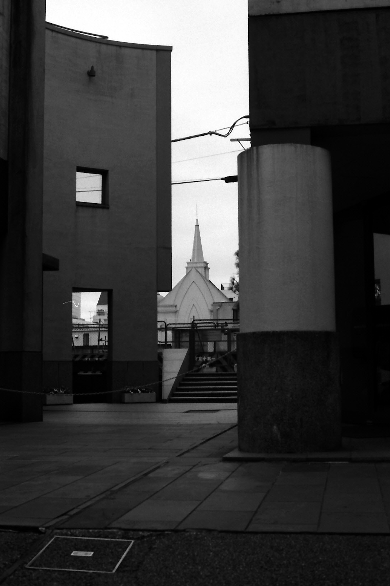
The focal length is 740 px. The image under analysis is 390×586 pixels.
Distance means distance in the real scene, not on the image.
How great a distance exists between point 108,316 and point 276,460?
16312 mm

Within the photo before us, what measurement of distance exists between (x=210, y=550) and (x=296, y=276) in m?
4.88

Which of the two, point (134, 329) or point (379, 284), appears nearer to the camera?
point (379, 284)

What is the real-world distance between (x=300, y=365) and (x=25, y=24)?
37.9ft

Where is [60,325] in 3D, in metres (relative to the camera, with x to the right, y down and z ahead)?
(-4.39, 1.08, 24.00)

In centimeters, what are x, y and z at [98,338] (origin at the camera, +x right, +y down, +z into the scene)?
(-599, 286, 4578)

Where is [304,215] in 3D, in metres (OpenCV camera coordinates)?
(1.38, -0.98, 9.31)

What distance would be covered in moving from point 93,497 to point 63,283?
17908 mm

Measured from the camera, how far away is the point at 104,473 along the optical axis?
8179 millimetres

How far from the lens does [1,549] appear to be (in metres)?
5.00

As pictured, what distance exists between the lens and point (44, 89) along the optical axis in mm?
19128

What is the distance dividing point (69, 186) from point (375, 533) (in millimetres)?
20903

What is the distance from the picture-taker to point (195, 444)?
1096 cm

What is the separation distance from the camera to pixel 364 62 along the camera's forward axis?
31.6 feet

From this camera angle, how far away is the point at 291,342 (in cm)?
902

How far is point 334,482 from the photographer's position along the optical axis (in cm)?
721

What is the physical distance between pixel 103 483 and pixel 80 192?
1878 centimetres

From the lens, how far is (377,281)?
1286cm

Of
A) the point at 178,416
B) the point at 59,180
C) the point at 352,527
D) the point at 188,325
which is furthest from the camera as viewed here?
the point at 188,325

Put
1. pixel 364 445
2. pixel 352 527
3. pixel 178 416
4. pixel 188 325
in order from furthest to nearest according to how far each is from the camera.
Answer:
1. pixel 188 325
2. pixel 178 416
3. pixel 364 445
4. pixel 352 527

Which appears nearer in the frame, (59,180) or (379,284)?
(379,284)

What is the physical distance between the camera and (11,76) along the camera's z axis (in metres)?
16.5
